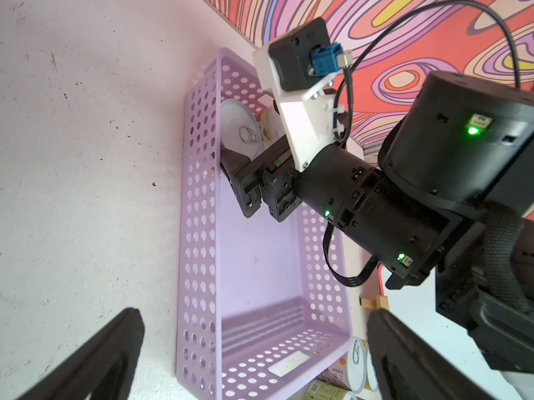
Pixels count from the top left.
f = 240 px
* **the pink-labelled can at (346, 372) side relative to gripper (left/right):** right
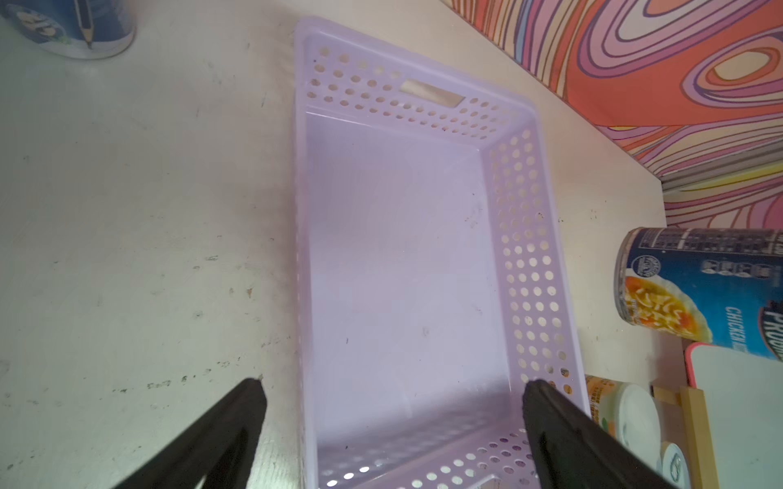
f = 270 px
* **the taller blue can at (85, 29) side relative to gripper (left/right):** left
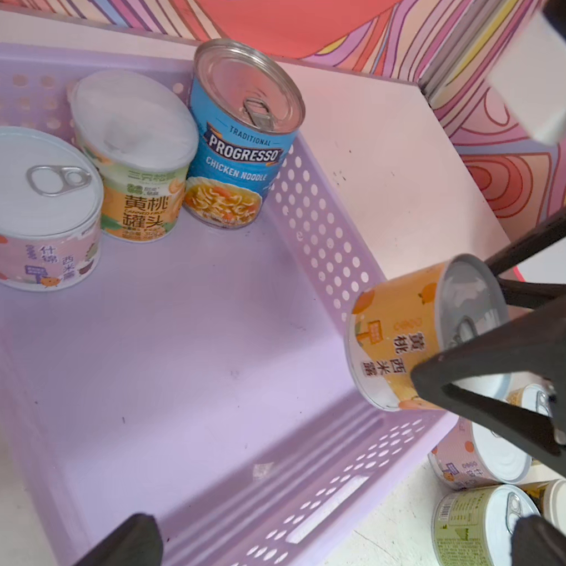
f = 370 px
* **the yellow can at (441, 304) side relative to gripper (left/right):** right
